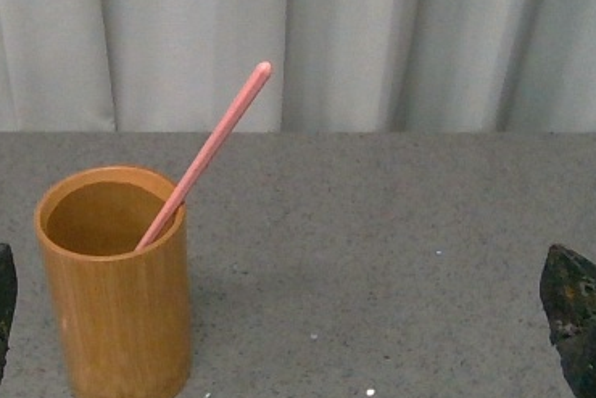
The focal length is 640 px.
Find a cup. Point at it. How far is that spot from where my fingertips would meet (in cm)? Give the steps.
Where the fingertips would meet: at (263, 262), depth ~ 10.0 cm
Cup: at (121, 302), depth ~ 33.1 cm
Forward = object depth - fingertip depth = 33.1 - 10.0 = 23.1 cm
Right of the fingertips ~ -5.5 cm
Down from the fingertips ~ 7.3 cm
Total distance = sqrt(forward**2 + right**2 + down**2) = sqrt(23.1**2 + (-5.5)**2 + 7.3**2) = 24.8 cm
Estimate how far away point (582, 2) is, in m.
0.623
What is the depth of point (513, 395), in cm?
39.5
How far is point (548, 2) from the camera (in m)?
0.634
